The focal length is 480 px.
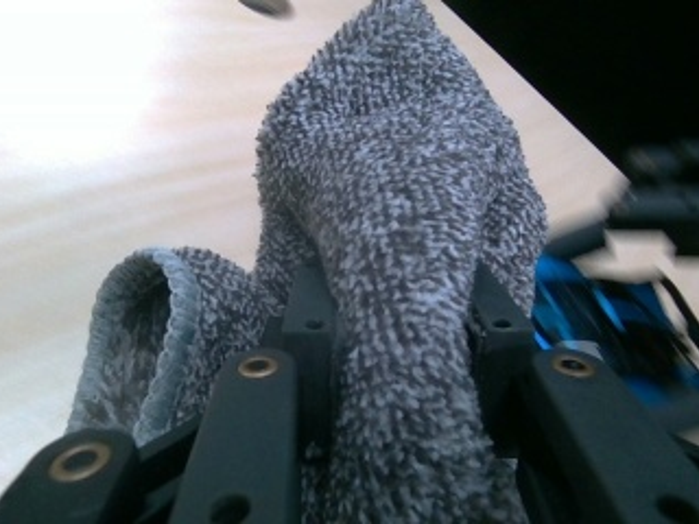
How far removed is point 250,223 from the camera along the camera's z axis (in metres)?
0.228

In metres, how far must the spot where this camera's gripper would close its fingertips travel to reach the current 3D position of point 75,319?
0.122

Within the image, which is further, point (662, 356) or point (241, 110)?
point (241, 110)

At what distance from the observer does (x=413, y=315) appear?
72 mm

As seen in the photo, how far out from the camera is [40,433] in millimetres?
146

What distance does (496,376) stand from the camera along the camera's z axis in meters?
0.074

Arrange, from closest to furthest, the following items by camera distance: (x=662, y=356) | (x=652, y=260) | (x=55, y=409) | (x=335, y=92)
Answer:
(x=335, y=92) → (x=55, y=409) → (x=662, y=356) → (x=652, y=260)

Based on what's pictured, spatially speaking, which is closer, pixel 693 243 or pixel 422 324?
pixel 422 324

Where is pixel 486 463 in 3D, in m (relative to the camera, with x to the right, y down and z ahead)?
(0.019, 0.028, 0.066)

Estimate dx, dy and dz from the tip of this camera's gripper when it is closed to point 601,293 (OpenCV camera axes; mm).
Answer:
(91, 5, 73)

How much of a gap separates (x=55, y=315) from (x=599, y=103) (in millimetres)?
578

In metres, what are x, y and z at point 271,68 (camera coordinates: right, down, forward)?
(-0.050, -0.125, 0.305)

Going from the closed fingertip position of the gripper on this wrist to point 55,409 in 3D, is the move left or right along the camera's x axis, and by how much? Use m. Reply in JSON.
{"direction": "left", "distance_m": 0.104}

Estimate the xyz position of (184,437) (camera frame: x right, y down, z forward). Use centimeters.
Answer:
(-2.4, 2.5, 6.8)

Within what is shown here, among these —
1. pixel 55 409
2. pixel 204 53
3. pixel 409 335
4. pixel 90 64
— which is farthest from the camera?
pixel 204 53

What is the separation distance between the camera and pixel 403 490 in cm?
6.4

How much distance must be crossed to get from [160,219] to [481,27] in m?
0.473

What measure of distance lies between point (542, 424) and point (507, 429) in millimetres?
13

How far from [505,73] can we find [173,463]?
1.623 ft

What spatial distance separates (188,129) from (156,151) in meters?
0.025

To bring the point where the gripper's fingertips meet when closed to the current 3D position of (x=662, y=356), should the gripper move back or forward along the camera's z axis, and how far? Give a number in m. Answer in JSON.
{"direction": "forward", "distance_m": 0.062}

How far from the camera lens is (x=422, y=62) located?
3.98 inches

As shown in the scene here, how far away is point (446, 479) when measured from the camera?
0.064m

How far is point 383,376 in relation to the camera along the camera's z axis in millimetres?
69

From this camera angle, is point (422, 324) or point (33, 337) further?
point (33, 337)

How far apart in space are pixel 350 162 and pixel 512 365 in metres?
0.046

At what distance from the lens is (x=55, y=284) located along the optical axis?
0.173m
